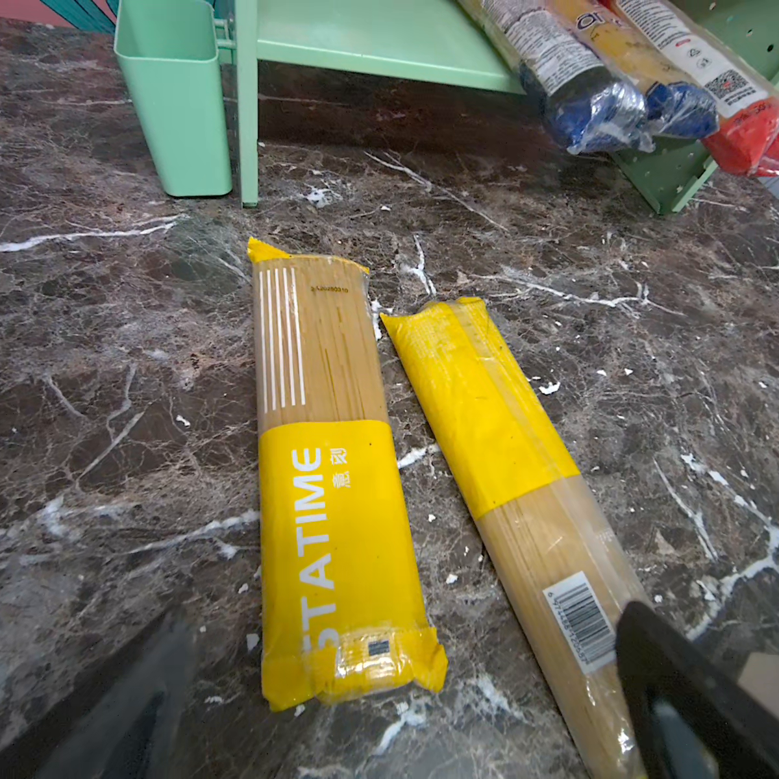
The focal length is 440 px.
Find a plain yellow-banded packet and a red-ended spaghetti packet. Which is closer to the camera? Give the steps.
Plain yellow-banded packet: at (350, 642), depth ≈ 19.4 cm
Red-ended spaghetti packet: at (757, 147), depth ≈ 34.8 cm
Depths: 19.4 < 34.8
Answer: plain yellow-banded packet
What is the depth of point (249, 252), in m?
0.326
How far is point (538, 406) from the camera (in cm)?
30.0
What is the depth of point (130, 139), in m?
0.389
